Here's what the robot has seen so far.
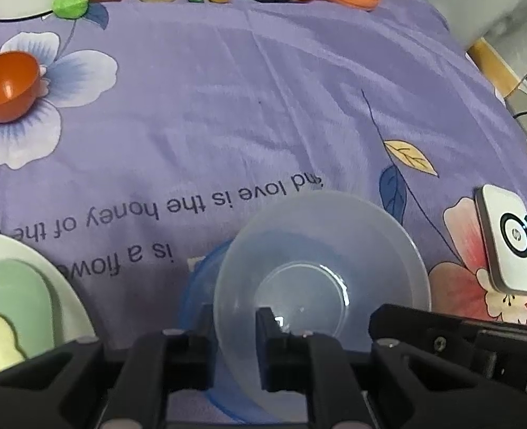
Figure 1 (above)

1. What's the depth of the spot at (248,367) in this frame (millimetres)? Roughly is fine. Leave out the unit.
143
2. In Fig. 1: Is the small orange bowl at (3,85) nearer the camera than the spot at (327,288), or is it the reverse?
spot at (327,288)
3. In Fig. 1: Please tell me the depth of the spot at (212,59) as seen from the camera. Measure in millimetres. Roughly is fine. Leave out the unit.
340
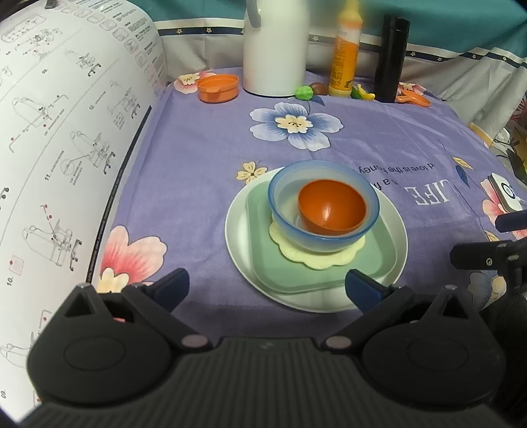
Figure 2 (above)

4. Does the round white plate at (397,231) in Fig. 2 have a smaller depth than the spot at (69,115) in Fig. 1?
Yes
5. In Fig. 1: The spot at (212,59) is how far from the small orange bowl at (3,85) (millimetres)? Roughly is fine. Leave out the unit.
188
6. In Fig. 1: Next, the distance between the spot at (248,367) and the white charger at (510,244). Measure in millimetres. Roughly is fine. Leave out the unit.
262
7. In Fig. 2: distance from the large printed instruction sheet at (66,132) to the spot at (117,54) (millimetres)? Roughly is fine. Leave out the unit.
214
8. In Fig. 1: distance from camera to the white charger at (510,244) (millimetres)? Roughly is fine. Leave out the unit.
287
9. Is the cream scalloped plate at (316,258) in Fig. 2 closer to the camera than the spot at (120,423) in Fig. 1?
No
